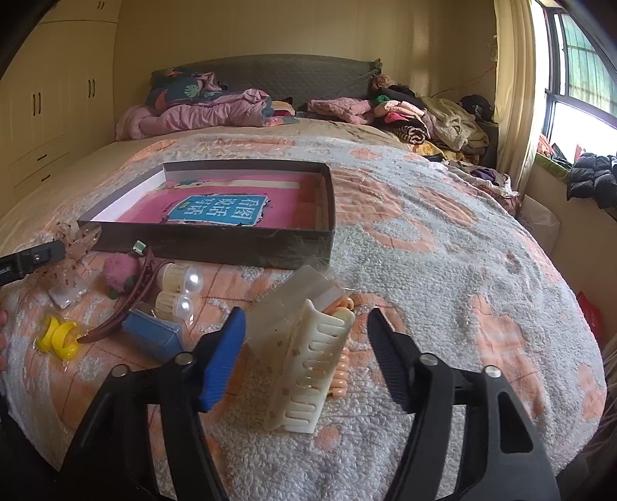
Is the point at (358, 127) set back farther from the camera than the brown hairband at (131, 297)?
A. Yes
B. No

A.

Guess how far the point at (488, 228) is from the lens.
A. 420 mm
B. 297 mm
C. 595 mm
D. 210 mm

B.

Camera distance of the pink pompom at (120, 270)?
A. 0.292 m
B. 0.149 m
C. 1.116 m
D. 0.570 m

B.

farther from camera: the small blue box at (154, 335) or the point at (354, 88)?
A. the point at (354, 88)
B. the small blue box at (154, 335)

A.

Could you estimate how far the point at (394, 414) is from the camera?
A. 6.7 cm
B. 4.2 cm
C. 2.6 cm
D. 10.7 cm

D.

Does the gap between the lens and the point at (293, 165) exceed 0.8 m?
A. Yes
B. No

B.

